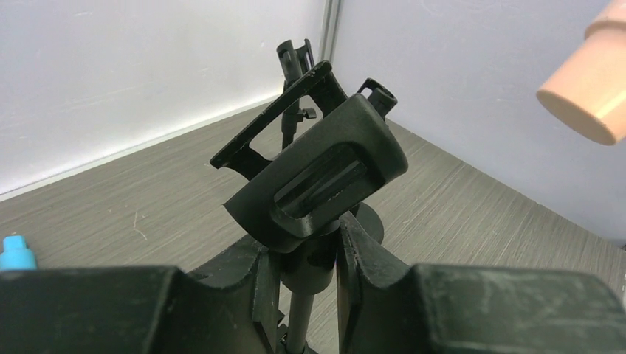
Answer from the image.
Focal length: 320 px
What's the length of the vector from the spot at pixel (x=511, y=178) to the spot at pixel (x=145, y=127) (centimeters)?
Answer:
70.9 cm
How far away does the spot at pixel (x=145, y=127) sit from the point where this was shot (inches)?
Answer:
22.9 in
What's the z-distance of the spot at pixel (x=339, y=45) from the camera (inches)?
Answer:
30.9 in
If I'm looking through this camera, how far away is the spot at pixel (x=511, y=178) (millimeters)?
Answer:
627 mm
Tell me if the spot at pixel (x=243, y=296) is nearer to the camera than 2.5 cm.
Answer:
nope
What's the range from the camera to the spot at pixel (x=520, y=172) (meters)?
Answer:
0.615 m
